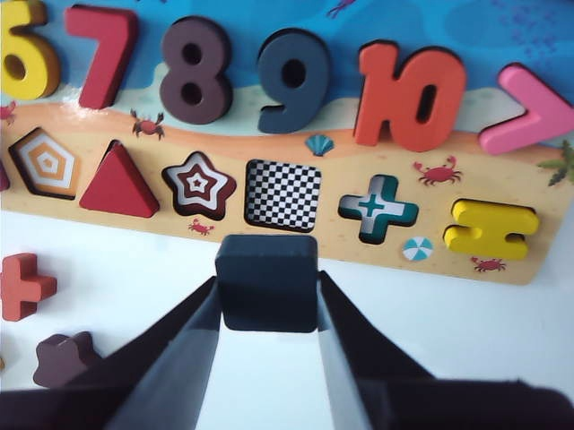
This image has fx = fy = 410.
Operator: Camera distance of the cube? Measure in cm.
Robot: 11.6 cm
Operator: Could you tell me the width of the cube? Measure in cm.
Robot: 2.9 cm
